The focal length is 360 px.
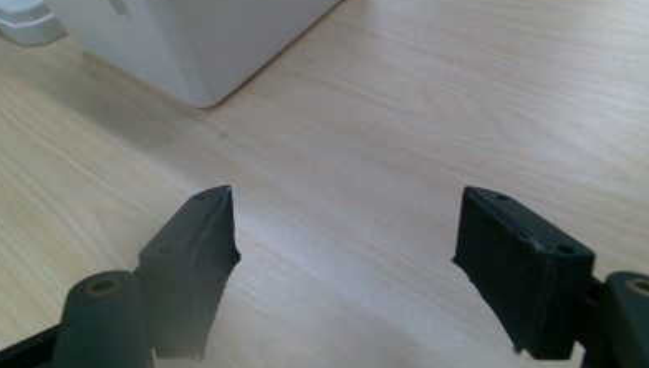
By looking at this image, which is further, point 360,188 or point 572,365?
point 360,188

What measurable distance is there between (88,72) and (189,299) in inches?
10.73

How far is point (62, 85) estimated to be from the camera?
260 mm

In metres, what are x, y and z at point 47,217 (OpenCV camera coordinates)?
(-0.154, 0.019, 0.194)

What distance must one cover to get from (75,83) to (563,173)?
32.7 cm

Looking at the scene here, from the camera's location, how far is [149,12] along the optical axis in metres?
0.18

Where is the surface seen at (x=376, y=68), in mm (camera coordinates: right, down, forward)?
(36, -80, 253)

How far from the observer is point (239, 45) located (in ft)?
0.73

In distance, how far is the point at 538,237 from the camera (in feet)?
0.24

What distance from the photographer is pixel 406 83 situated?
0.796ft

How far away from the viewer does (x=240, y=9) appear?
0.21 metres

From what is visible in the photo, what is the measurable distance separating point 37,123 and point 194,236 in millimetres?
240

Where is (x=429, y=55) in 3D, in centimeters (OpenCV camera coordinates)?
(7.5, -9.1, 25.9)

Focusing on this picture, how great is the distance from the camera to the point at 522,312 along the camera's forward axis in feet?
0.25

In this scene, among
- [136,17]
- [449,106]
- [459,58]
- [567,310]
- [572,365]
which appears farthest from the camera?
[459,58]

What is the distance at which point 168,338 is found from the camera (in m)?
0.07

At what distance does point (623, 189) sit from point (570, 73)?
9.2 cm

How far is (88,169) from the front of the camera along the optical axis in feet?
0.69

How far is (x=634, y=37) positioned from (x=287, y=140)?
25.4cm

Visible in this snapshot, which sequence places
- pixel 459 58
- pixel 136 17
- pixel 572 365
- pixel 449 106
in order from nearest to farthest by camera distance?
pixel 572 365
pixel 136 17
pixel 449 106
pixel 459 58

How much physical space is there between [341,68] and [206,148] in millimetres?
109

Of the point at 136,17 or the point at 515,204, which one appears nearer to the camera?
the point at 515,204

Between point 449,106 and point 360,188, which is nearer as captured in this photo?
point 360,188
